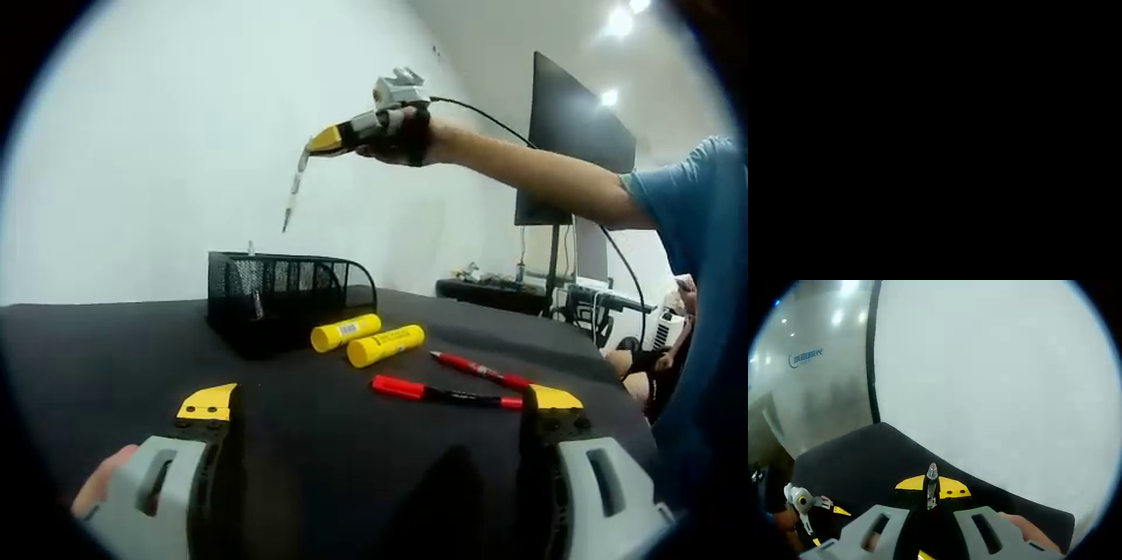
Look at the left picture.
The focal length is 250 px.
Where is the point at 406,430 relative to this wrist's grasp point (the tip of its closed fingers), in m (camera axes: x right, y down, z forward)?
(0.021, 0.053, 0.023)

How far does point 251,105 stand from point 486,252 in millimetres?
2135

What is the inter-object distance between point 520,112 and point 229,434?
8.934 ft

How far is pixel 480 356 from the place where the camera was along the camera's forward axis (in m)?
0.30

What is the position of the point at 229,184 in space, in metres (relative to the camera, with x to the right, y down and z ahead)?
(-0.313, -0.200, 0.418)

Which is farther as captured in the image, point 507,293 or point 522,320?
point 507,293

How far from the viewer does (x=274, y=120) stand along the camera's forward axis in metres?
0.46

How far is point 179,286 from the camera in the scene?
36.6 centimetres

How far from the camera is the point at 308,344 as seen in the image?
28.5 centimetres

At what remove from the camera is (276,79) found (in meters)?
0.42

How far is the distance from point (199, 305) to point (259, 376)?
0.901 feet

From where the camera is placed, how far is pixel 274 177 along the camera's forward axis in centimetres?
50.6

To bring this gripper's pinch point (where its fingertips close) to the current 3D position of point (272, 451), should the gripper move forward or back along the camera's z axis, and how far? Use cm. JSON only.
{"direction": "back", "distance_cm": 1.9}

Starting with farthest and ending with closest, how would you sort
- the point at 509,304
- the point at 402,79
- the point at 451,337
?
1. the point at 509,304
2. the point at 451,337
3. the point at 402,79

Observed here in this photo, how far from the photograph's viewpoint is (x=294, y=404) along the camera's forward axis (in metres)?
0.16

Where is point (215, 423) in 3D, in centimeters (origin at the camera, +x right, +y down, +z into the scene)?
(-6.0, 5.2, 6.4)

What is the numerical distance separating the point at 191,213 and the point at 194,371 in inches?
13.81

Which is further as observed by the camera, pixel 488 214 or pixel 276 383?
pixel 488 214

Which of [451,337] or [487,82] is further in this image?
[487,82]

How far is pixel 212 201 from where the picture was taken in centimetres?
39.6

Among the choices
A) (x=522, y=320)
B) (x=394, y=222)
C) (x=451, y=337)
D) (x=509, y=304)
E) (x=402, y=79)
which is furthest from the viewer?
(x=509, y=304)

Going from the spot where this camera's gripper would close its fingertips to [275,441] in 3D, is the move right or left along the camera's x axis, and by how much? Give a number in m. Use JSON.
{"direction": "left", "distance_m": 0.060}

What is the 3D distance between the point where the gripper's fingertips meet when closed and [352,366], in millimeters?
125

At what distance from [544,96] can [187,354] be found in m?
0.90

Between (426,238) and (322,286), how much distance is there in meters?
0.87

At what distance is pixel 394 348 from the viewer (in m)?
0.27

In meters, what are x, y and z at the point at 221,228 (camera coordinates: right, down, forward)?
(-0.326, -0.106, 0.426)
